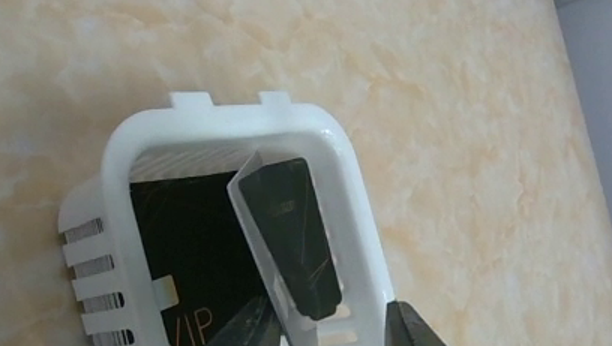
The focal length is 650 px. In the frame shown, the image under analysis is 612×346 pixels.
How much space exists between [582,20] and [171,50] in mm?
574

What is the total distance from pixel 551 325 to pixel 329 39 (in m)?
0.284

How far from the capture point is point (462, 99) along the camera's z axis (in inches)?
16.67

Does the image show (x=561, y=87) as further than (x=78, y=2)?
Yes

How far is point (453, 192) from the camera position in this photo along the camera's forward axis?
1.257 feet

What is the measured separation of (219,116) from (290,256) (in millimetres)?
56

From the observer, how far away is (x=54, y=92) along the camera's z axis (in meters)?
0.193

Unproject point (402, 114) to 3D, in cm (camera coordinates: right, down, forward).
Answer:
(5.3, -3.1, 35.5)

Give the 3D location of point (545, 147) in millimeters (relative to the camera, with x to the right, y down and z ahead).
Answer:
(198, -21, 534)

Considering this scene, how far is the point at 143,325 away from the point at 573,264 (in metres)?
0.461

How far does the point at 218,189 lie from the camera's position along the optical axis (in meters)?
0.199

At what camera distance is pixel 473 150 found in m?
0.418

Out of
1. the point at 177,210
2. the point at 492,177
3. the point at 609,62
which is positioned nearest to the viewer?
the point at 177,210

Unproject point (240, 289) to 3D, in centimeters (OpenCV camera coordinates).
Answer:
(-2.0, 3.6, 19.6)

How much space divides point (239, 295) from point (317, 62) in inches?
5.55

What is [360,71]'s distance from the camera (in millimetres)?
331

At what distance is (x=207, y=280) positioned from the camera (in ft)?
0.611

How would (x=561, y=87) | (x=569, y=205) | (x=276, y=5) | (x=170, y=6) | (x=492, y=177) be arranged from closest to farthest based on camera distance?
1. (x=170, y=6)
2. (x=276, y=5)
3. (x=492, y=177)
4. (x=569, y=205)
5. (x=561, y=87)

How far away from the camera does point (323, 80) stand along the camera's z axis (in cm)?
30.3

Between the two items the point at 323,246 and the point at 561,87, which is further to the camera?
the point at 561,87

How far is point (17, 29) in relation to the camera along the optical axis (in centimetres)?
18.9

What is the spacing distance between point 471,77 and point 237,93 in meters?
0.237

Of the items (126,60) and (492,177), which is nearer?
(126,60)
